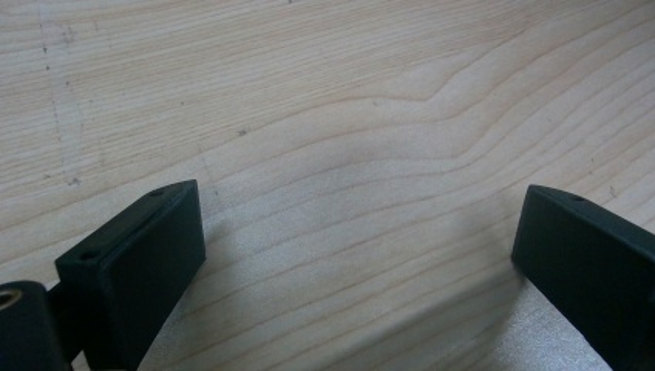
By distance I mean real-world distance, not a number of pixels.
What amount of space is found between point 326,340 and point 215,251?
0.04 metres

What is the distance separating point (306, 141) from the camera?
11.4 cm

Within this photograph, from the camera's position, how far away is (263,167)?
11.0 centimetres

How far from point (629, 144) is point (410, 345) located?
0.10m

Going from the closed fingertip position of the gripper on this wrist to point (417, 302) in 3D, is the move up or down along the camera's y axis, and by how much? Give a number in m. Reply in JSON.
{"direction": "down", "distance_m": 0.025}

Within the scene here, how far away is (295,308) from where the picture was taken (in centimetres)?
9.2

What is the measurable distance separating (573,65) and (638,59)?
27mm

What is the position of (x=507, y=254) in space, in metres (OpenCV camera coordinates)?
(0.053, 0.020, 0.099)

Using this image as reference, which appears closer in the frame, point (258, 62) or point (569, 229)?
point (569, 229)

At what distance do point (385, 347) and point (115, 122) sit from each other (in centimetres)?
11.4

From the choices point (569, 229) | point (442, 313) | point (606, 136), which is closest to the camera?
point (569, 229)

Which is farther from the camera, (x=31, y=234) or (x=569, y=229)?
(x=31, y=234)

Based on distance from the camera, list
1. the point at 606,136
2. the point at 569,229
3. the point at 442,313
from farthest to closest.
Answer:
the point at 606,136, the point at 442,313, the point at 569,229

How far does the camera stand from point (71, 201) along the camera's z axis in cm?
10.4

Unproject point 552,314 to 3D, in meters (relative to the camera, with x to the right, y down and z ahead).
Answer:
(0.062, 0.035, 0.092)

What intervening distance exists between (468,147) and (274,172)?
67mm

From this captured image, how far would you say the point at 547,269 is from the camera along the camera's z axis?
0.255ft

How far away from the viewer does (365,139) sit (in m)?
0.12

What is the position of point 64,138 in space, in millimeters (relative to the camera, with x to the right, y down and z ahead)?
(-90, -16, 113)

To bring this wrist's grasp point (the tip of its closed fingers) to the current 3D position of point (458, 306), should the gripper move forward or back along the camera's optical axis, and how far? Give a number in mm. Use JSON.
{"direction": "back", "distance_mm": 21}

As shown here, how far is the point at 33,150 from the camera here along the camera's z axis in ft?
0.36

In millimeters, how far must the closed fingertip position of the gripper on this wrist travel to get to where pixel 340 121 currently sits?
31

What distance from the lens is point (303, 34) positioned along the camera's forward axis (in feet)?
0.45

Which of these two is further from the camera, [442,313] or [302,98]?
[302,98]

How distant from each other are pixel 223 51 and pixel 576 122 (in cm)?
13.5

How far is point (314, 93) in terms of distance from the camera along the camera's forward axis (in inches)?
4.86

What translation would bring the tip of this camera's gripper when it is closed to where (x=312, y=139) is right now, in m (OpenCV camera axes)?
(-0.015, -0.023, 0.001)
